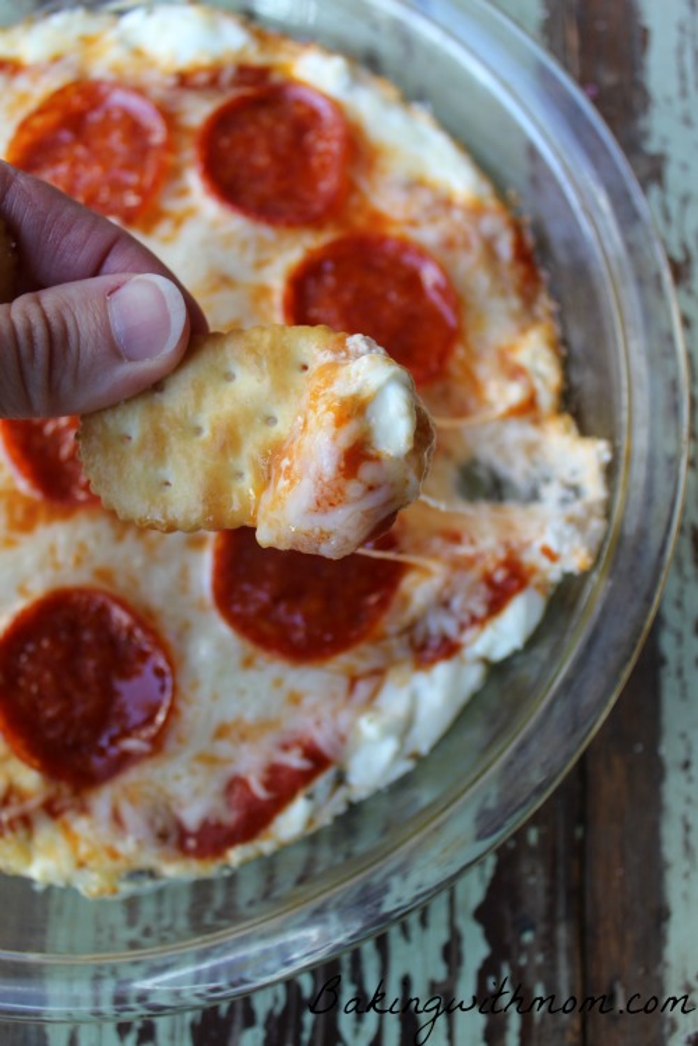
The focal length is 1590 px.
In this image, which is closer: the cracker or the pepperoni slice at [299, 596]?
The cracker
Which is closer: pixel [274, 424], pixel [122, 162]?
Pixel [274, 424]
Give the depth of pixel [408, 191] relative to the camera. Round it.
Approx. 0.35 m
How much is the distance from pixel [408, 191] to the cracker at [253, 435]? Round it.
Approx. 0.11 m
